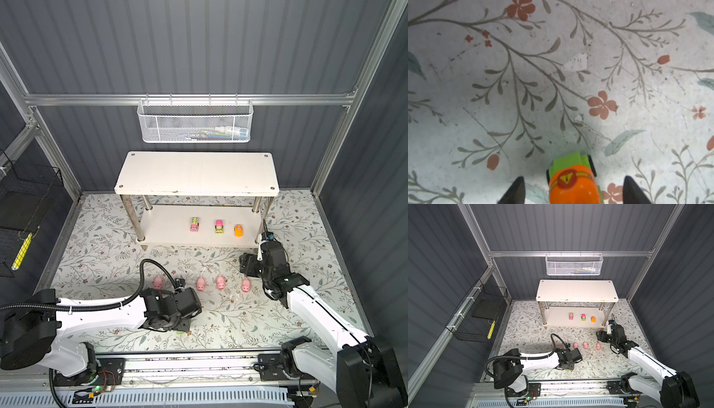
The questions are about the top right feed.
From the end effector fingertips to the orange-and-green truck at (576, 203) it is 0.9cm.
